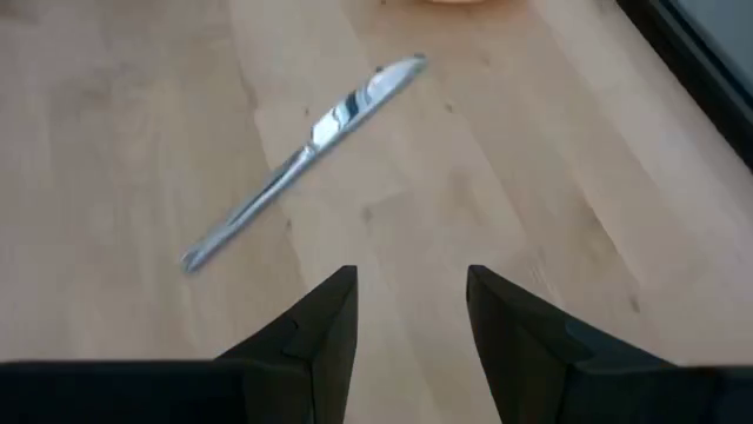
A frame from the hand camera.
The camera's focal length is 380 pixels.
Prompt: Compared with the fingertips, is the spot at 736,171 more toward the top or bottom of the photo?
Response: The spot at 736,171 is nearer the top of the photo than the fingertips.

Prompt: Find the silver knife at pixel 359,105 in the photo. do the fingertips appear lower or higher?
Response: In the photo, the fingertips appear lower than the silver knife at pixel 359,105.

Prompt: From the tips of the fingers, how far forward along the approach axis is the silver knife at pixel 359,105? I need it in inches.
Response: About 7.5 in along the axis.

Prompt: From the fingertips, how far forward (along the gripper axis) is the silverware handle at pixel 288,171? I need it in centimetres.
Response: About 15.7 cm, forward only.

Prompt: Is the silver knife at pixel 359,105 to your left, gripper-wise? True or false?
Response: true

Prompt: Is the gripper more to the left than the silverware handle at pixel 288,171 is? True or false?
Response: false

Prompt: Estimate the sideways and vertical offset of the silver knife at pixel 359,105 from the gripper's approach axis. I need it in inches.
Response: You'd move 0.9 in left and 1.3 in up.

